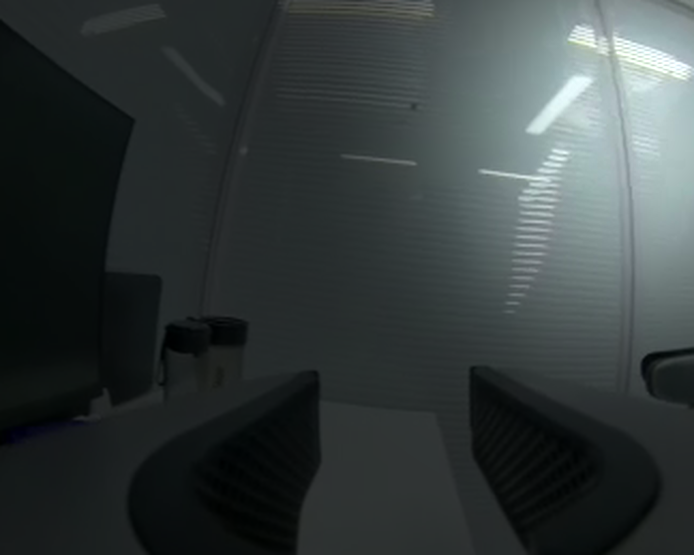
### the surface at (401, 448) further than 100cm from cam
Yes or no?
No

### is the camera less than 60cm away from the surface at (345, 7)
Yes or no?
No

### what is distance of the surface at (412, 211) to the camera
80cm

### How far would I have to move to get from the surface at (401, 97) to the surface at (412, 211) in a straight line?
34cm

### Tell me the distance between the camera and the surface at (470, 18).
79cm

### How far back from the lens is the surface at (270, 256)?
86cm

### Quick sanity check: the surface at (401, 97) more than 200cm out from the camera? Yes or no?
No

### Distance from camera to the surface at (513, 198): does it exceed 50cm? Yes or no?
Yes

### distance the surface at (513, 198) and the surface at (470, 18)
64cm

